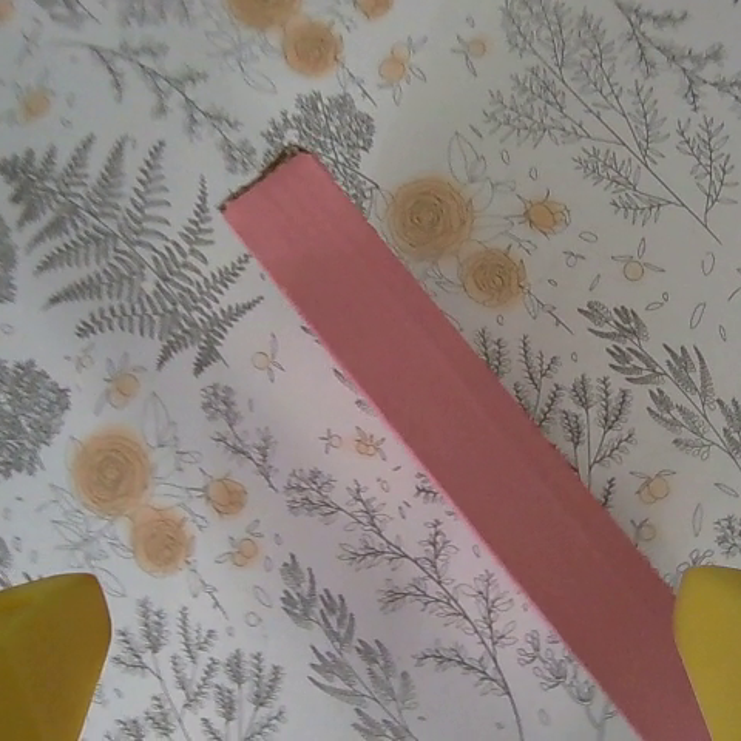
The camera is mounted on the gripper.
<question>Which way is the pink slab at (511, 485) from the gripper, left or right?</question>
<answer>Right</answer>
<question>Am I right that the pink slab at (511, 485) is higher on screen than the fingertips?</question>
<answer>Yes</answer>
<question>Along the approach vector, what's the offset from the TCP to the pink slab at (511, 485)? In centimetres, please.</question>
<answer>5.5 centimetres</answer>
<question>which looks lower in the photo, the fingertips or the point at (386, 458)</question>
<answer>The fingertips</answer>
